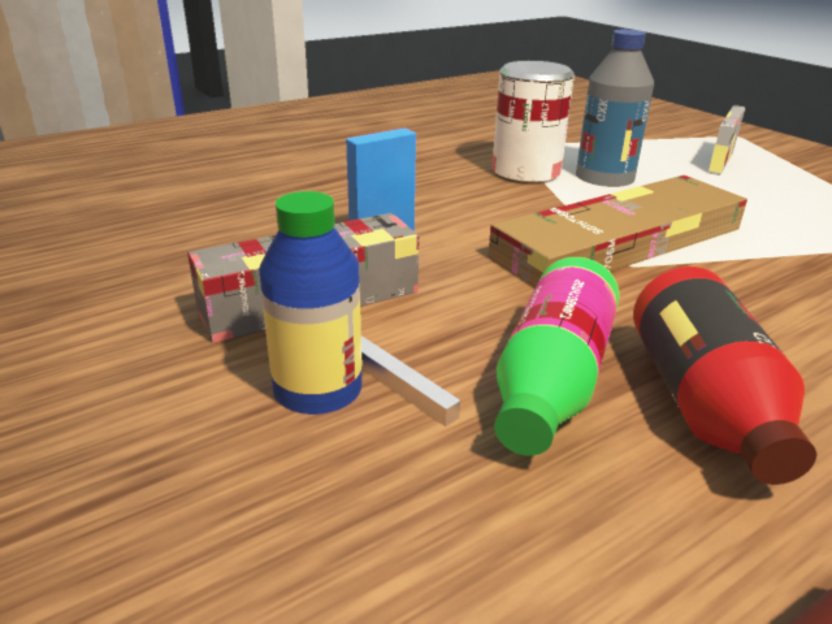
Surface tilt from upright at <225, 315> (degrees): 0
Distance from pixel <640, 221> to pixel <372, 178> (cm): 22.1
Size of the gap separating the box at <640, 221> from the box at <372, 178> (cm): 7.0
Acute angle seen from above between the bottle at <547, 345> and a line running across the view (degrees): 68
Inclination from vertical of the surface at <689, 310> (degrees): 58
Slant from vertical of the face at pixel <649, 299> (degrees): 26
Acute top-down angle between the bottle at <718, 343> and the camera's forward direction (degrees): 2
